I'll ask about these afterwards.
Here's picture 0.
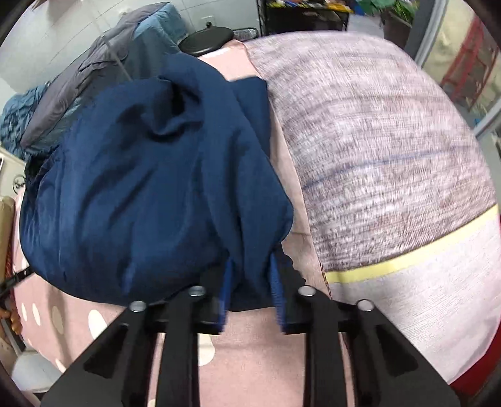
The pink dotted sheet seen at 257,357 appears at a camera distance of 16 cm.
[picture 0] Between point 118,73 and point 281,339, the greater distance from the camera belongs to point 118,73.
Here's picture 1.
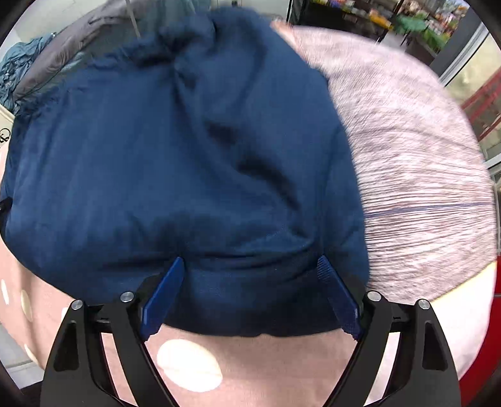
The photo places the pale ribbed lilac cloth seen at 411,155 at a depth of 13 cm.
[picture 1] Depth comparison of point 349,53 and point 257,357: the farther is point 349,53.
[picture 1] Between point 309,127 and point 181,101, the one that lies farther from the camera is point 181,101.
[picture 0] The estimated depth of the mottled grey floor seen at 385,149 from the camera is 15 cm.
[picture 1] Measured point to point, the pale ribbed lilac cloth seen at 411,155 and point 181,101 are 20 cm apart.
